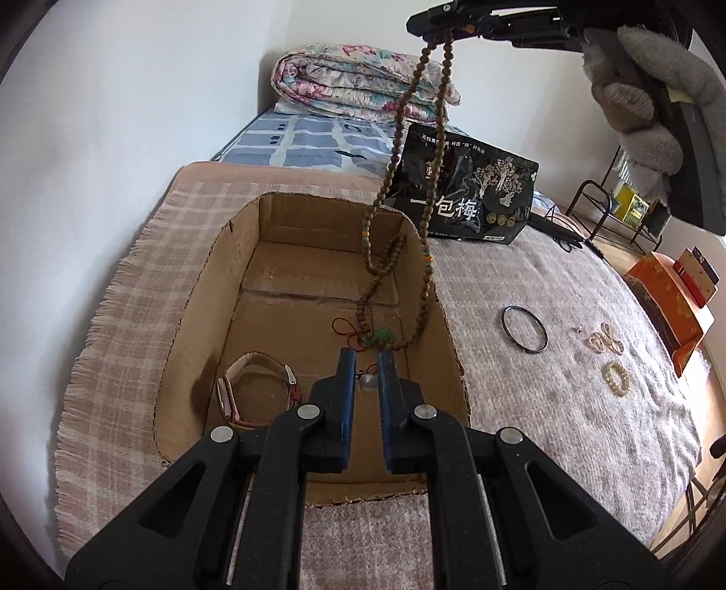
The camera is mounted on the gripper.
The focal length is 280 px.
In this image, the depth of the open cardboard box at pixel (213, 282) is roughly 0.19 m.
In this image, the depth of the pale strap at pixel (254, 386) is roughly 0.19 m.
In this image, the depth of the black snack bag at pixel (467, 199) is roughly 0.36 m.
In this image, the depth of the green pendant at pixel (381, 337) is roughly 0.24 m.
